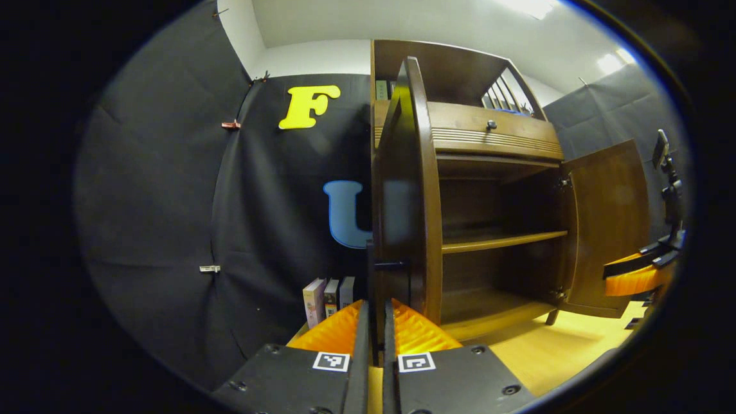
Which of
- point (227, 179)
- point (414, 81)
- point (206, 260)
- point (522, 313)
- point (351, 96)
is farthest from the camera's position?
point (351, 96)

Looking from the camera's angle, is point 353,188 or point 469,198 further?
point 353,188

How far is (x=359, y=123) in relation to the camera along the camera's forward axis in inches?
36.82

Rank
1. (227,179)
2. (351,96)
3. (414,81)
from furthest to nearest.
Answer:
(351,96)
(227,179)
(414,81)

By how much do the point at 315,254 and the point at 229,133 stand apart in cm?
78.8

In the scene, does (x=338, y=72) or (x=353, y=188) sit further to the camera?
(x=338, y=72)

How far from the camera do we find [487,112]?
426 mm

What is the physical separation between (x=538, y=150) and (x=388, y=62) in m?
0.703

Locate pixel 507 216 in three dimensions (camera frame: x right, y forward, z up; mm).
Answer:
(586, 723, -52)

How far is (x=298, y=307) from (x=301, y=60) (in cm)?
166.5

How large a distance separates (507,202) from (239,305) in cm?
128.4

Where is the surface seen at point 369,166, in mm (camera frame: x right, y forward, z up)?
(8, 919, 207)

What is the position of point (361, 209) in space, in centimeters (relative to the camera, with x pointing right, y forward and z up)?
(-2.8, 89.5, -1.1)

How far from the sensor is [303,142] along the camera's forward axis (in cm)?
87.2

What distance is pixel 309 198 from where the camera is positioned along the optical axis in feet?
2.789

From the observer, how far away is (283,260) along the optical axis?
79.6 centimetres

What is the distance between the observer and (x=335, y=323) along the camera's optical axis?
0.327 ft

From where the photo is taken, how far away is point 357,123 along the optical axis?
0.934 metres

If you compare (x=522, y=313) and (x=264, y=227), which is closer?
(x=522, y=313)

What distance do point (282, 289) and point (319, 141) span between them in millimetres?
769

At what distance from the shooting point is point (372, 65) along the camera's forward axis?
51.3cm

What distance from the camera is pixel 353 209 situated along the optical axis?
0.888m

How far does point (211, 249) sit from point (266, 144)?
590 mm
